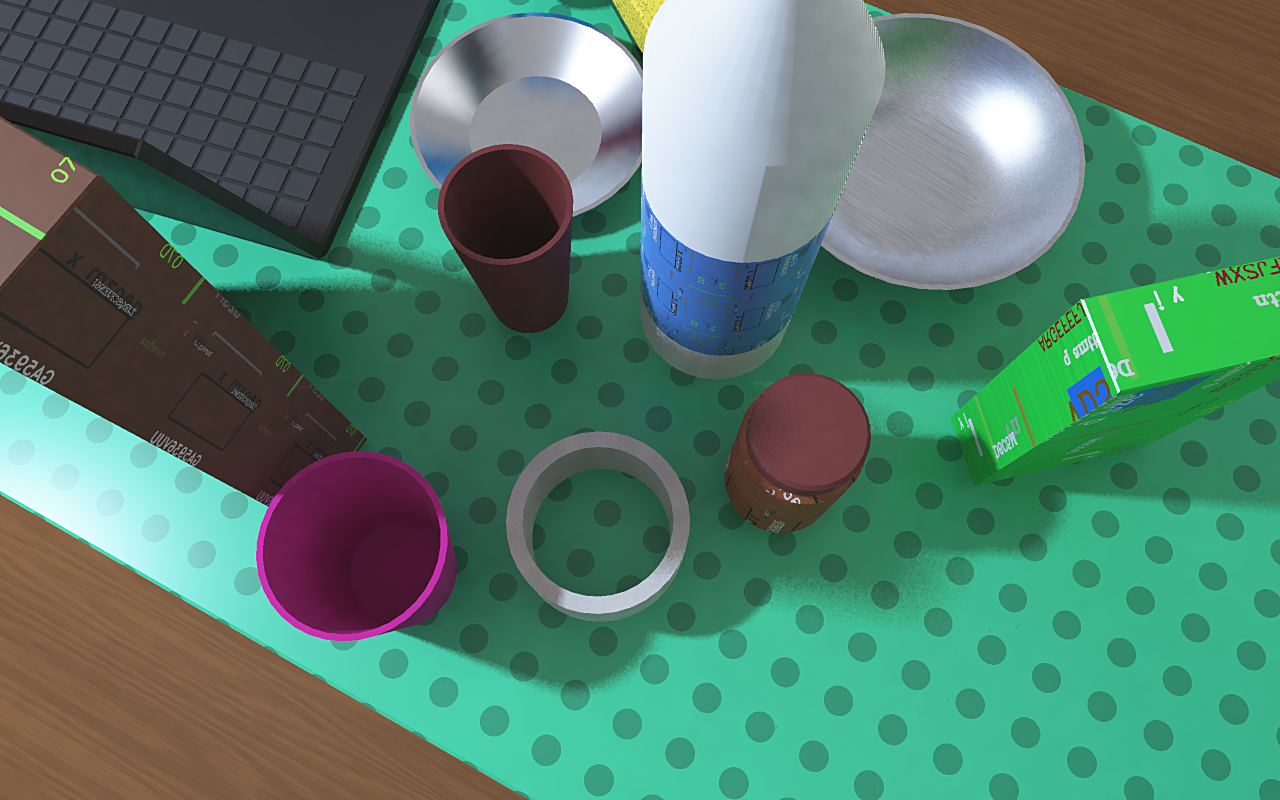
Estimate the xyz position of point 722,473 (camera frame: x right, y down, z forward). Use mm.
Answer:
(46, 41, 542)

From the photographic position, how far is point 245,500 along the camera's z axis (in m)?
0.536

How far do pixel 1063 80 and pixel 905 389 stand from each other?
1.407m

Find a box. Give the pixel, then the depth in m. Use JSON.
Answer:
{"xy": [1126, 372], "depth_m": 0.381}

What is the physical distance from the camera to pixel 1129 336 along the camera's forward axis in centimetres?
38.6

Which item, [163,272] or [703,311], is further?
[703,311]

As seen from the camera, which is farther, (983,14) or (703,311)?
(983,14)

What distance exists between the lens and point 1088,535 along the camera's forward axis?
53.3cm

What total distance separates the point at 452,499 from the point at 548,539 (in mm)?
58

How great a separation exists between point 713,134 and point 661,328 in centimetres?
19.6

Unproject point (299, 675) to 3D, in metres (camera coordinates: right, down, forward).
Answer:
(-0.492, 0.398, 1.394)

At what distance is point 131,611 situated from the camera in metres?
1.420

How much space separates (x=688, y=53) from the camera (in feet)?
1.066

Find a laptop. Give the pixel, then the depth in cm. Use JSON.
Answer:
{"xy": [215, 102], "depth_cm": 59.8}

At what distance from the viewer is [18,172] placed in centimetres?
27.4

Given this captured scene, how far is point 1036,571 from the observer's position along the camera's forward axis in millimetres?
526

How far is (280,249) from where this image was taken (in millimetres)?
579

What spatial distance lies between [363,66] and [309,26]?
1.88 inches

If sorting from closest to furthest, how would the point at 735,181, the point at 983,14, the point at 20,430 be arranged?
the point at 735,181, the point at 20,430, the point at 983,14
